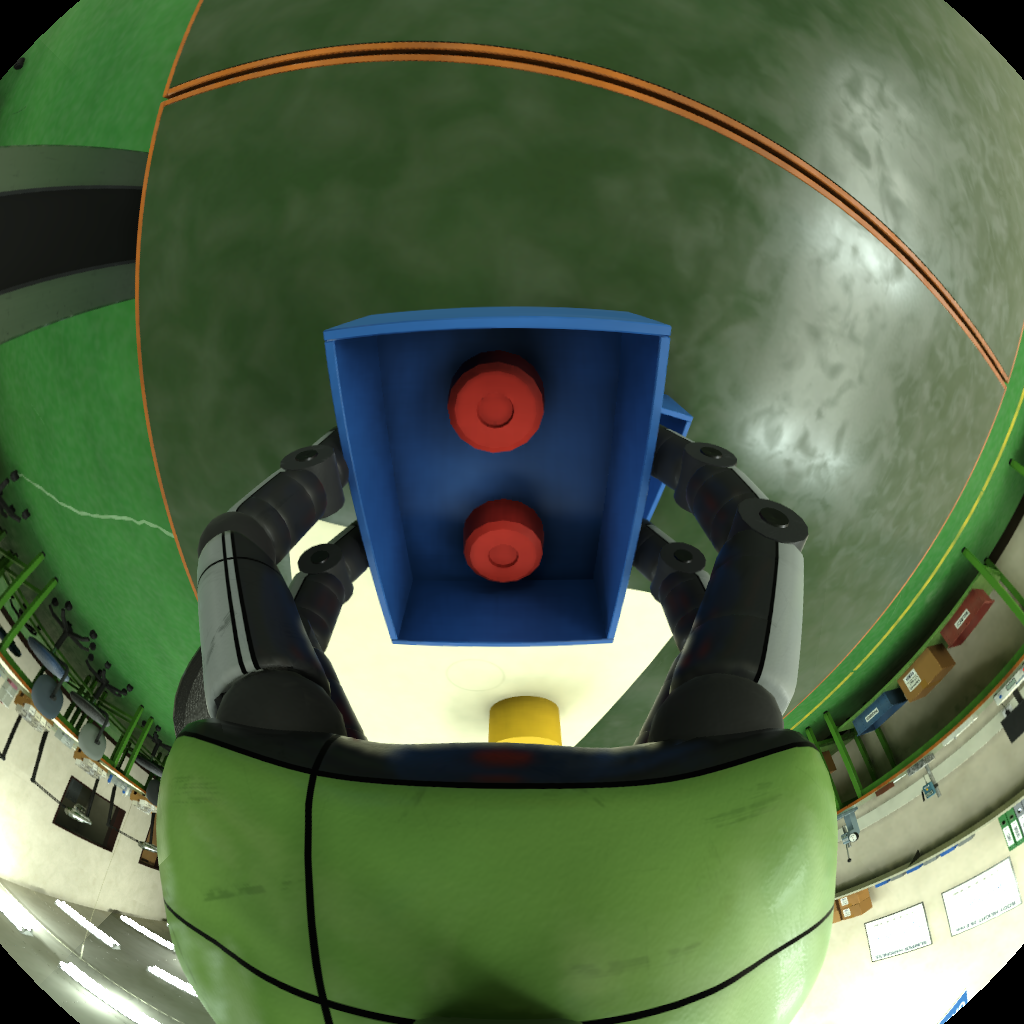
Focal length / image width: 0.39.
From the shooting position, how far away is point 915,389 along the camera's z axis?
20.9cm

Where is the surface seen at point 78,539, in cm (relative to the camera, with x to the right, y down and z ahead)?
(-229.4, 14.6, 124.2)

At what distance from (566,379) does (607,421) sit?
0.022 meters

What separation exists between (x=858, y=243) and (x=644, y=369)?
0.249 meters

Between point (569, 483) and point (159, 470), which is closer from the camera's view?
point (569, 483)

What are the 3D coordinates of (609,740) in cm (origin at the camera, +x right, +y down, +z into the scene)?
(13.2, 30.9, 47.6)

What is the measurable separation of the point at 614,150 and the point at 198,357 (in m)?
0.290

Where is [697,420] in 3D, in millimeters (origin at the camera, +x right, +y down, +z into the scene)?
(120, -59, 237)

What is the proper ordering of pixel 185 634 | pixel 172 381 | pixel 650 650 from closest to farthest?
pixel 172 381 < pixel 650 650 < pixel 185 634

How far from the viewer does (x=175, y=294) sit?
7.01 inches

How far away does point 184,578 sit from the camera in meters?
1.339

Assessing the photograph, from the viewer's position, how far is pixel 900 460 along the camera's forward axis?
0.806 feet

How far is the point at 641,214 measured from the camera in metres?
0.170

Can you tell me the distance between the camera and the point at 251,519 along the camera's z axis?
76 mm

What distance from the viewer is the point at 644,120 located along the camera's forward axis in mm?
137

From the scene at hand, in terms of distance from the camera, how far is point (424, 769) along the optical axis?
0.031 metres

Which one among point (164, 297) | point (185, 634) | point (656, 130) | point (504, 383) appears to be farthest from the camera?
point (185, 634)

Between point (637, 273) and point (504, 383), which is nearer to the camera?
point (504, 383)

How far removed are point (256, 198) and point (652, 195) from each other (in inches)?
9.01

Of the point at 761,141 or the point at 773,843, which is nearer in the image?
the point at 773,843

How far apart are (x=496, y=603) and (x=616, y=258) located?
18.9cm

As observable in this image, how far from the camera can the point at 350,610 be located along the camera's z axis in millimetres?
330
